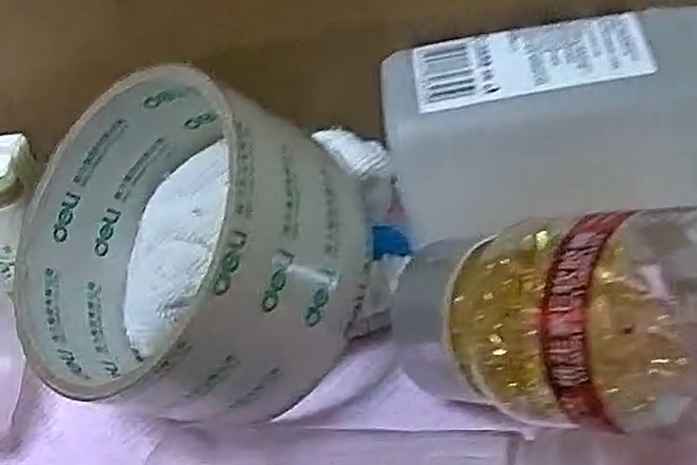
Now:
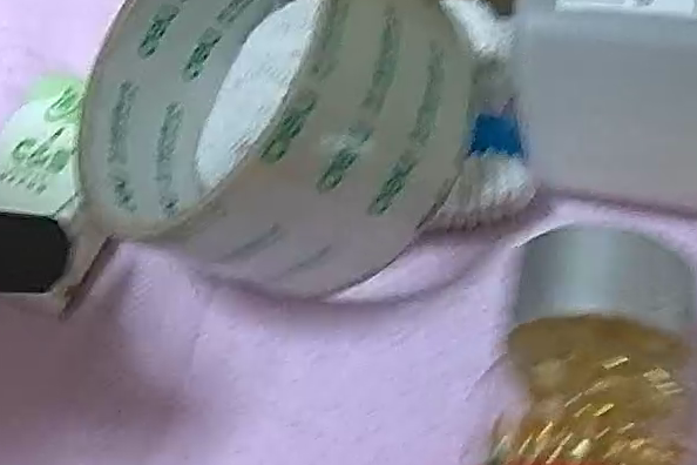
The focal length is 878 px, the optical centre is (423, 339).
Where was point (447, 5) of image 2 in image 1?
[319, 139]
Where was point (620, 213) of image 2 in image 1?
hidden
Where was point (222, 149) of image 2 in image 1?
[148, 311]
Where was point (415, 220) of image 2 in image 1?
[342, 328]
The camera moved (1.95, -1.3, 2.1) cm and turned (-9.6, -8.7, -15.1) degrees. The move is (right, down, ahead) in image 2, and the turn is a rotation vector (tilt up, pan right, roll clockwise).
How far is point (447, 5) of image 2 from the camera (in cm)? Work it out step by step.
Same point in image 1: (319, 139)
Lens distortion: too large to triangulate
Depth: about 19.5 cm
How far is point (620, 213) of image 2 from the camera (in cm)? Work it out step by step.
Same point in image 1: hidden, so can't triangulate
Depth: about 20.3 cm
